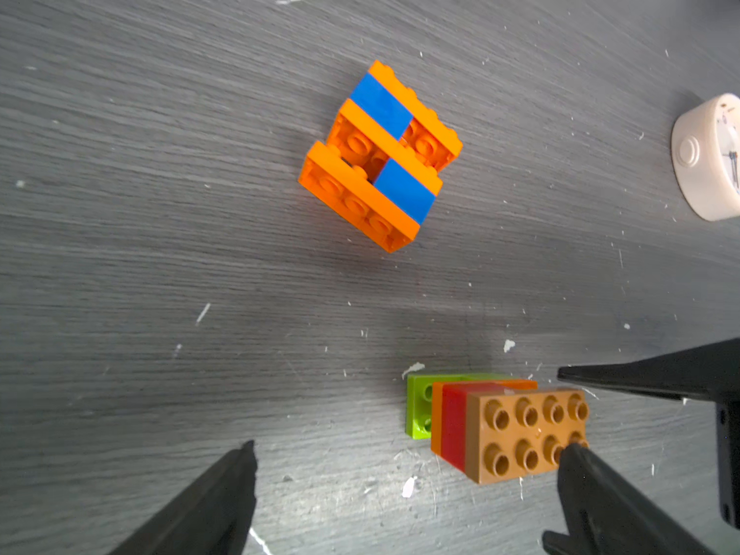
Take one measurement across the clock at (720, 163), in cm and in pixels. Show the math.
Real size ≈ 11.9 cm
Edges: (702, 104), (737, 215)
Size in the image = √((737 − 702)² + (215 − 104)²) = 116 px
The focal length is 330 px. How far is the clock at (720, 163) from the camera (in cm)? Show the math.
Depth = focal length × real size / size in the image = 330 × 11.9 / 116 = 33.9 cm
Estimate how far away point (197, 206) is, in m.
0.156
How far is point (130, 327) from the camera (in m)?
0.140
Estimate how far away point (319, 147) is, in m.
0.154
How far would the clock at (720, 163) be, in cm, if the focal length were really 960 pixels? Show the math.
Depth = focal length × real size / size in the image = 960 × 11.9 / 116 = 98.5 cm
